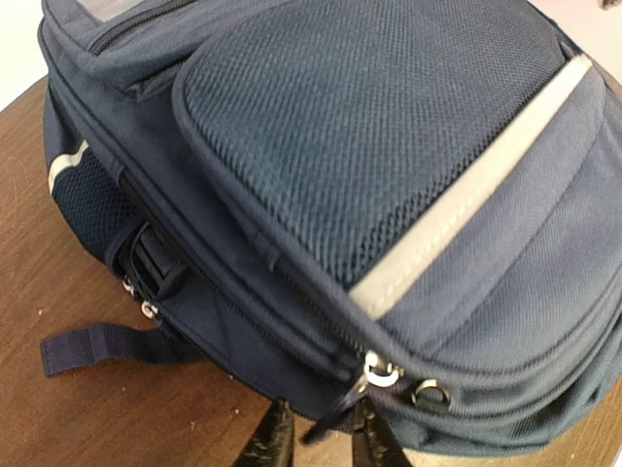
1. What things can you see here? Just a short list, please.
A backpack, a brown wooden surface, gripper fingers
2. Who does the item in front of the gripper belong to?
Can't tell from the photo
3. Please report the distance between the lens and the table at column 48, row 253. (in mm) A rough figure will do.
190
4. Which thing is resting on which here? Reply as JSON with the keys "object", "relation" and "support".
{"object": "backpack", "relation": "on", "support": "brown wooden surface"}
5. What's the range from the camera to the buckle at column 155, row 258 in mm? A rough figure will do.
133
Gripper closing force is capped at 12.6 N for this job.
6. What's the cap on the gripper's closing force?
12.6 N
